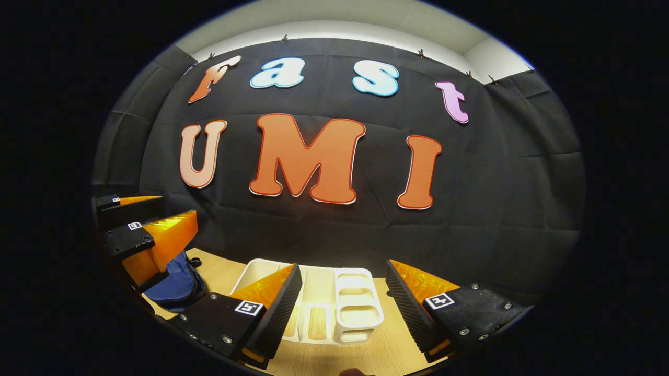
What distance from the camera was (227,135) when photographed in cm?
48.3

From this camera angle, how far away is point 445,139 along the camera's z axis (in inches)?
20.83

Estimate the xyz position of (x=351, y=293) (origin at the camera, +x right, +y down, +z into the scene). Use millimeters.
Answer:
(37, 284, 342)

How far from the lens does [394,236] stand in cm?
58.5

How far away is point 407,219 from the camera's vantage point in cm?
57.2

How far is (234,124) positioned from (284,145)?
0.235 m

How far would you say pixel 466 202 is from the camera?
1.891 feet

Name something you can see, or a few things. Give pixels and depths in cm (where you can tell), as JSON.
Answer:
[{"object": "blue schoolbag", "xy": [175, 284]}, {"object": "white bookshelf", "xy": [360, 308], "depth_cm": 28.6}]

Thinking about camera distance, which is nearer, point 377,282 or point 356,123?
point 356,123

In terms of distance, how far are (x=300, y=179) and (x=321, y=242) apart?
26.3 centimetres

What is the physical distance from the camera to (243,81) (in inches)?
18.14

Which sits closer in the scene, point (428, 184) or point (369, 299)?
point (369, 299)

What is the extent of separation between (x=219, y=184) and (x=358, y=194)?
0.509 metres

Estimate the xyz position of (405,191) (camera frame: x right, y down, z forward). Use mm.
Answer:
(243, -4, 552)

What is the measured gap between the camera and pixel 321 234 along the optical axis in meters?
0.569

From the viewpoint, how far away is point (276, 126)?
48.5cm

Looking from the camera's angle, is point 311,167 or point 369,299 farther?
point 311,167

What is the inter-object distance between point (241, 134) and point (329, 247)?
22.04 inches
